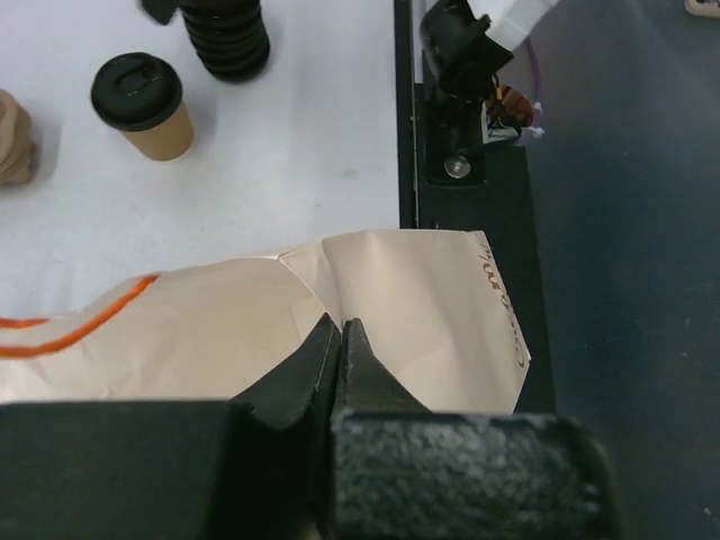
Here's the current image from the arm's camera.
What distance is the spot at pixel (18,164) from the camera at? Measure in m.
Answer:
0.466m
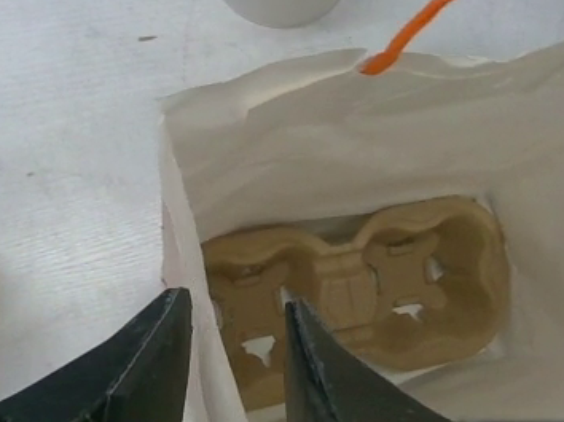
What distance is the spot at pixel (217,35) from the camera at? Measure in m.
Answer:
0.451m
